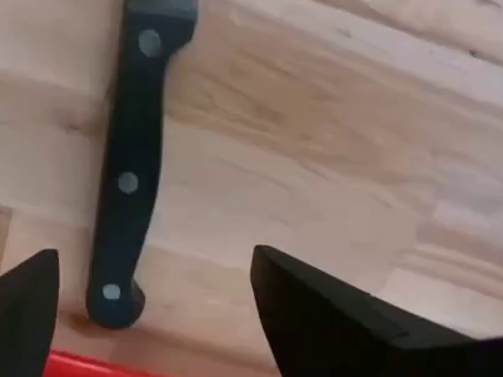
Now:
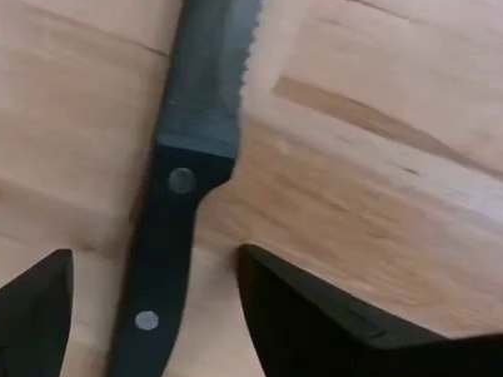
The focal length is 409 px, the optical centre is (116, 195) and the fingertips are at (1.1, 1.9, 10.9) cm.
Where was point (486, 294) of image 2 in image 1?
[416, 146]
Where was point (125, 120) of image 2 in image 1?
out of view
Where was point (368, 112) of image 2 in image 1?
out of view
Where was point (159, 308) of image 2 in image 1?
[138, 170]
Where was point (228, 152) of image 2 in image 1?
[189, 14]
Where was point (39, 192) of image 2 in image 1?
[25, 75]
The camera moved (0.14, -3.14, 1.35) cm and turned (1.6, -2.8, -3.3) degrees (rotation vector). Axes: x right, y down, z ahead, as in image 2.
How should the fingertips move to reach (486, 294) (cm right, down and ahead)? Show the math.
Same point in image 1: (416, 146)
Lens distortion: small
Corrected for the turn = (416, 146) rotated by (-1.6, 2.8, 3.3) degrees = (449, 174)
Parallax in y = 174 - 294 = -120 px
Pixels from centre = 174 - 195 = -21 px
Depth = (focal length * move down - pixels from centre * move ahead) / parallax = (409 * (-3.14) - (-21) * 1.35) / (-120) = (-1284.26 - (-28.35)) / (-120) = -1255.91 / (-120) = 10.5 cm
Right of the camera = (x - centre x) * depth / focal length = (486 - 116) * 10.5 / 409 = 9.5 cm
Down from the camera = (y - centre y) * depth / focal length = (294 - 195) * 10.5 / 409 = 2.5 cm
Offset = (right, down, depth) - fingertips = (9.5, 2.5, 10.5) - (1.1, 1.9, 10.9) = (8.4, 0.6, -0.4) cm
Between the fingers? no
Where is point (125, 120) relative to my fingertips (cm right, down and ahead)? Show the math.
Same point in image 1: out of view, so can't triangulate
Estimated depth ~ 9.6 cm
Right of the camera = (x - centre x) * depth / focal length = (125 - 116) * 9.6 / 409 = 0.2 cm
Down from the camera = (y - centre y) * depth / focal length = (120 - 195) * 9.6 / 409 = -1.8 cm
Offset = (right, down, depth) - fingertips = (0.2, -1.8, 9.6) - (1.1, 1.9, 10.9) = (-0.9, -3.7, -1.3) cm
Between the fingers? no
